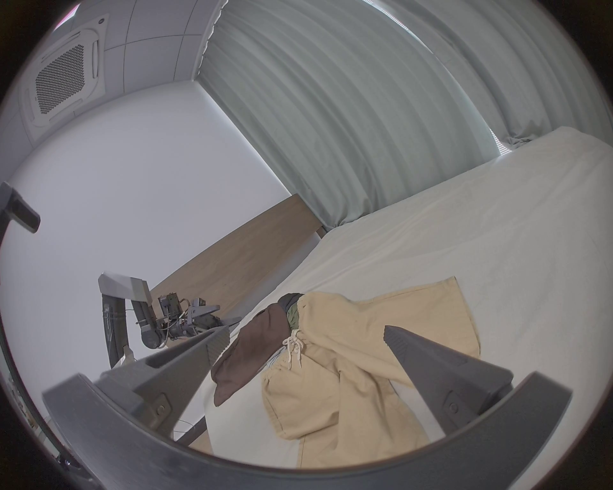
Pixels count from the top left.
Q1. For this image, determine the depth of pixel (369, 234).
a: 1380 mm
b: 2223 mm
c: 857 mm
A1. c

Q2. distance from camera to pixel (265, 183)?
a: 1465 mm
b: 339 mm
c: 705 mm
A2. a

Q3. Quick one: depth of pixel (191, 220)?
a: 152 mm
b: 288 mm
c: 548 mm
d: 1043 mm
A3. d

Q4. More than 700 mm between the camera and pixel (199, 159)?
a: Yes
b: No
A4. a

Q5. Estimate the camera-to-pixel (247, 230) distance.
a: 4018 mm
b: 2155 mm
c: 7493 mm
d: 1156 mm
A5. d

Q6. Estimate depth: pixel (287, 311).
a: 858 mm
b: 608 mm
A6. b

